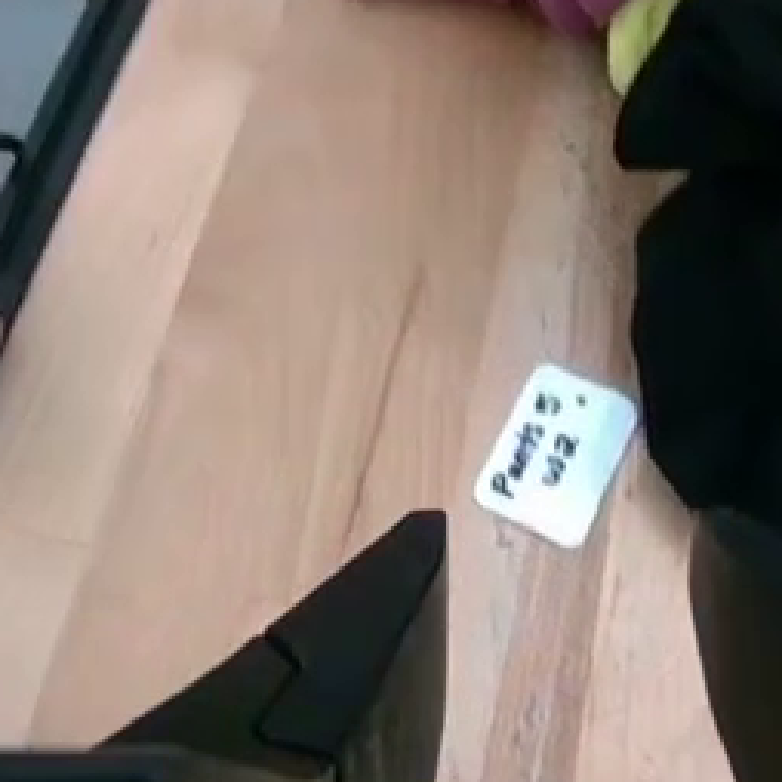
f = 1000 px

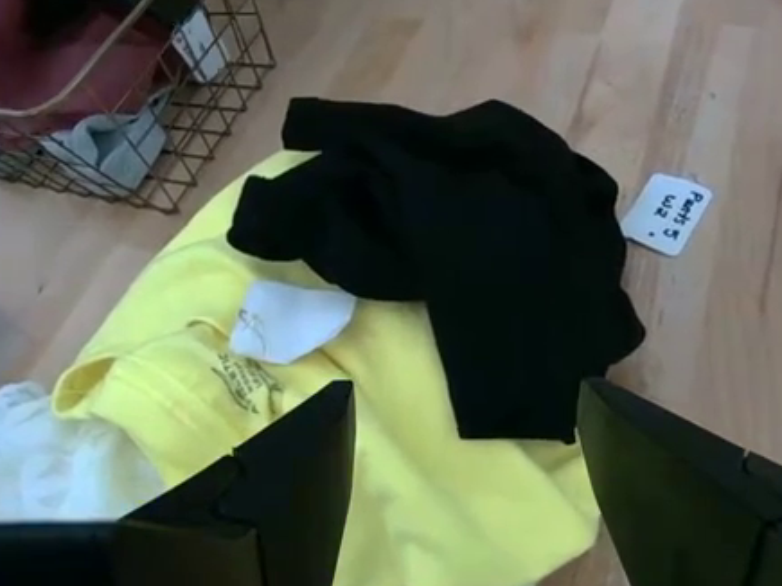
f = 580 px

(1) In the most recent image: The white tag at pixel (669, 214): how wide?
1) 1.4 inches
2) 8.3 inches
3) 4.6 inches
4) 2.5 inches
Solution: 1) 1.4 inches
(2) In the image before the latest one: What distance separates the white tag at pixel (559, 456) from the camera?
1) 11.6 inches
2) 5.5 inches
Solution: 1) 11.6 inches
